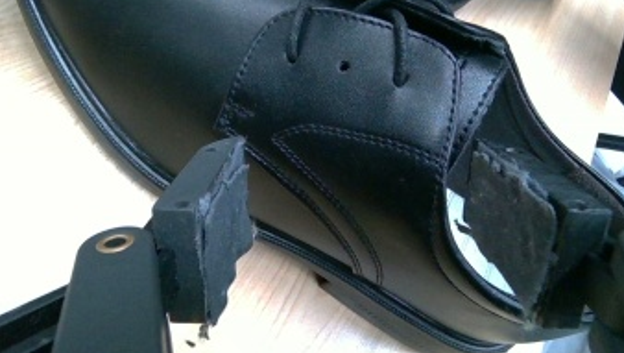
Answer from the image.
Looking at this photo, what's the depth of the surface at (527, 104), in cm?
15 centimetres
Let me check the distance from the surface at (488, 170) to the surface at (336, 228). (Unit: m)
0.06 metres
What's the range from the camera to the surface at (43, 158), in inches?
6 inches
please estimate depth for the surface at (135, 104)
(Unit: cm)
15 centimetres
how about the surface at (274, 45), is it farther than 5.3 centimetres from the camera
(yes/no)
Yes
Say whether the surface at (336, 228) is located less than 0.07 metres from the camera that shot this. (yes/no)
No
